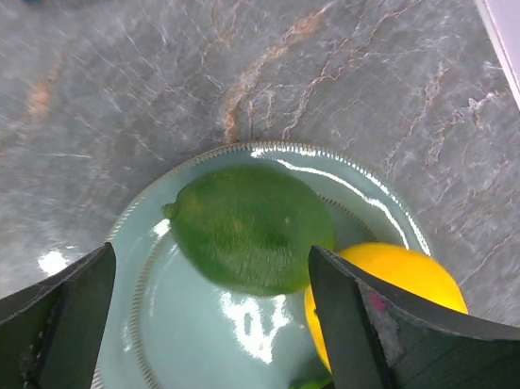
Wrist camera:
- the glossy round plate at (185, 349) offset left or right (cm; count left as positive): 1.7
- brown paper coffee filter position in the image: no brown paper coffee filter in this image
